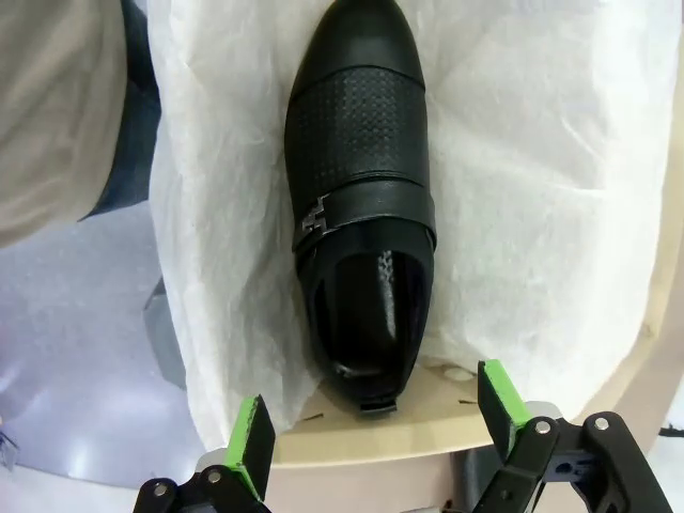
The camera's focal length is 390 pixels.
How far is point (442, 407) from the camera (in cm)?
24.7
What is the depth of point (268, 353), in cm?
22.0
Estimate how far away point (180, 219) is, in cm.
16.1
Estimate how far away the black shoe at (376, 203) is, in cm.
21.4
